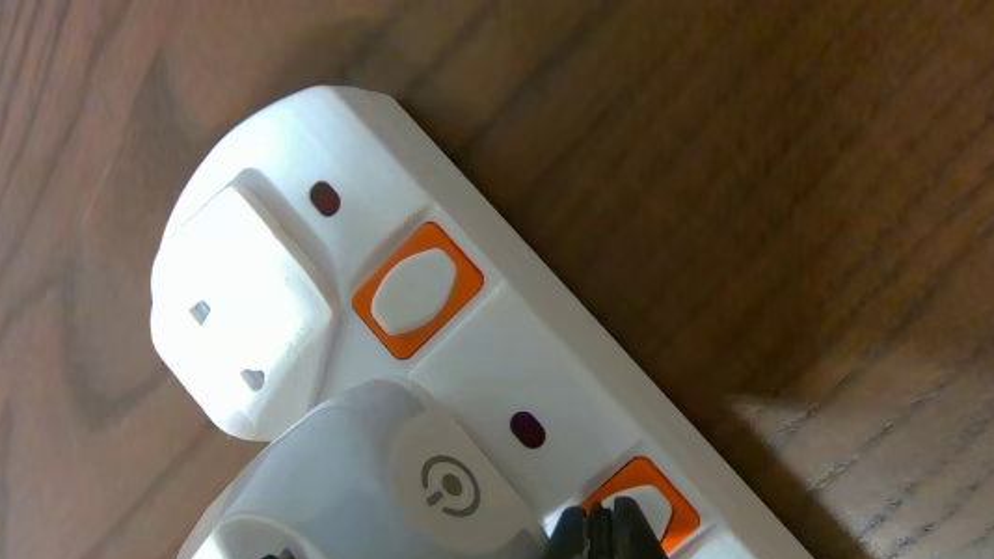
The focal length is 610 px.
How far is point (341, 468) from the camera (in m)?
0.08
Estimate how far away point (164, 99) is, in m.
0.15
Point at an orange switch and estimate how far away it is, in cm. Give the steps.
Position in the image: (427, 280)
Edge pixels: (374, 332), (458, 250)
Size in pixels = √((458 − 374)² + (332 − 250)²) = 117 px
Physical size ≈ 2.1 cm
Distance from the camera = focal length × physical size ÷ size in pixels = 610 × 2.1 ÷ 117 = 10.9 cm
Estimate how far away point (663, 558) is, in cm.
7.5
